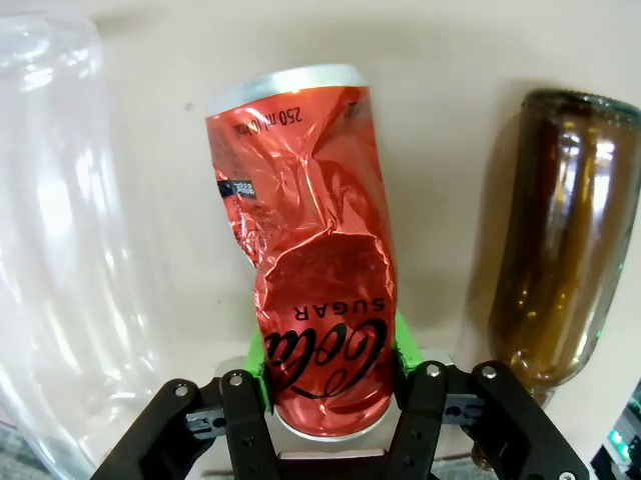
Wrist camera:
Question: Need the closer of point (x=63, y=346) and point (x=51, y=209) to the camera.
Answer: Point (x=51, y=209)

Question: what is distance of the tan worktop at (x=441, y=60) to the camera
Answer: About 4.8 inches

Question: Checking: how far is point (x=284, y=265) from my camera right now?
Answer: About 4.0 inches

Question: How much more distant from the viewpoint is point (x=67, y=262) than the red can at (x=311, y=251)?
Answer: About 2.0 inches

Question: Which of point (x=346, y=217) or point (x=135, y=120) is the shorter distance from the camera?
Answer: Point (x=346, y=217)

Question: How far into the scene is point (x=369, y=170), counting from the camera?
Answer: About 4.0 inches

